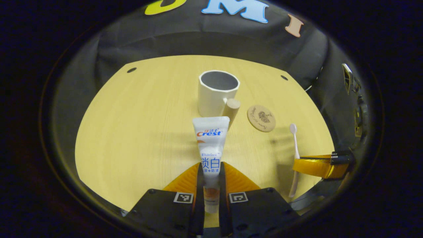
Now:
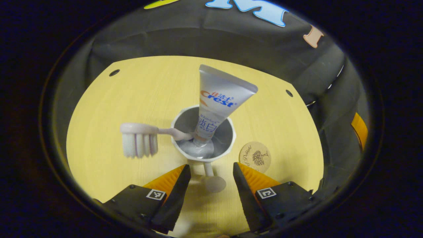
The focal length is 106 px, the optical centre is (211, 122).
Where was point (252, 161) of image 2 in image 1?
[259, 118]
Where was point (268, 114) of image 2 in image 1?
[266, 90]
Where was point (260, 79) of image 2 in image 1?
[258, 69]
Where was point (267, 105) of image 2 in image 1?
[264, 85]
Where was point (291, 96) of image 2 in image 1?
[286, 79]
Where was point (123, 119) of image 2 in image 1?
[150, 95]
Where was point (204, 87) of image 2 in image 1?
moved
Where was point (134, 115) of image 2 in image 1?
[161, 91]
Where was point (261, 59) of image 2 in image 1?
[255, 53]
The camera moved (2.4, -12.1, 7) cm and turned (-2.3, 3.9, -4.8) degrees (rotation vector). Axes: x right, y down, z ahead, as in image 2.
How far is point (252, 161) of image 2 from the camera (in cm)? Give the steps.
Same point in image 1: (259, 118)
Lens distortion: too large to triangulate
Depth ~ 23.3 cm
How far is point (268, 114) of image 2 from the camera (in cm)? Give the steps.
Same point in image 1: (266, 90)
Lens distortion: too large to triangulate
Depth ~ 33.1 cm
